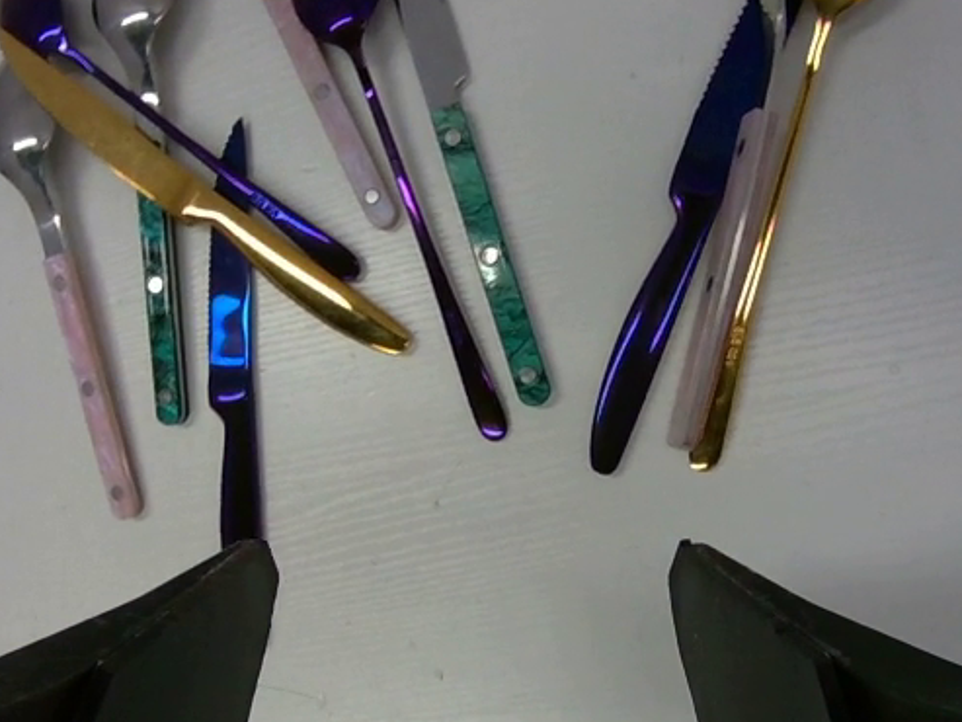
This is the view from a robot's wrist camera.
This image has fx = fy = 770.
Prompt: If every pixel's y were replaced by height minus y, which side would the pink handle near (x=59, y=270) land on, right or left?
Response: Left

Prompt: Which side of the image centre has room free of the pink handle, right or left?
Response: Right

